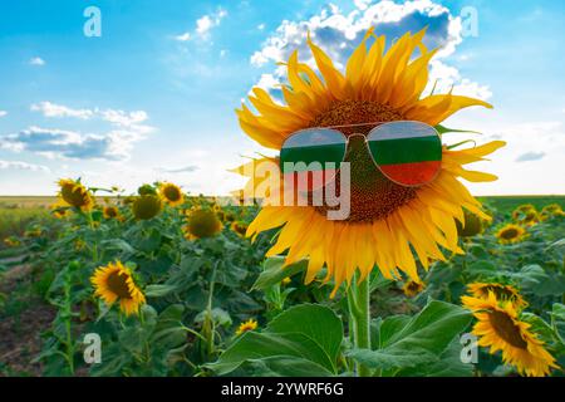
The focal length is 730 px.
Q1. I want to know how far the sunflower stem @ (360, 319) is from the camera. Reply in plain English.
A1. It's 647mm away.

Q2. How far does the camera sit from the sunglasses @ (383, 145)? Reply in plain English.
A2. Somewhere near 600mm.

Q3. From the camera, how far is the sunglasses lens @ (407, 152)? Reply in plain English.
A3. 594mm, roughly.

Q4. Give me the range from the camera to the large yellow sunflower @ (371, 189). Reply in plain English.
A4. The camera is 627mm from the large yellow sunflower @ (371, 189).

